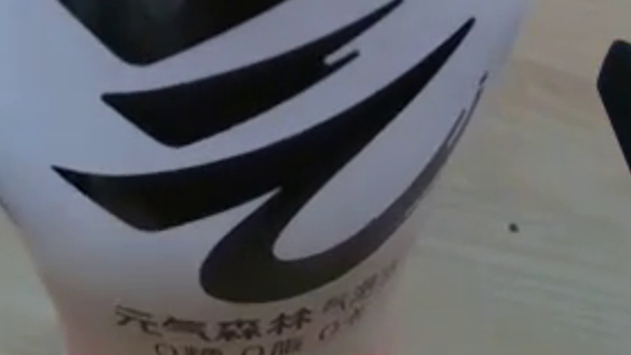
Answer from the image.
the point at (x=19, y=283) depth value (centimeters) ... 19.3
more distant: the point at (x=202, y=220) or the point at (x=514, y=315) ... point at (x=514, y=315)
farther one between the point at (x=105, y=204) and the point at (x=571, y=125) ... point at (x=571, y=125)
the point at (x=575, y=89) rearward offset from the point at (x=150, y=254) (centimeters) ... 17.8
measured distance the point at (x=571, y=125) to the point at (x=202, y=220) (centimeters) ... 19.5
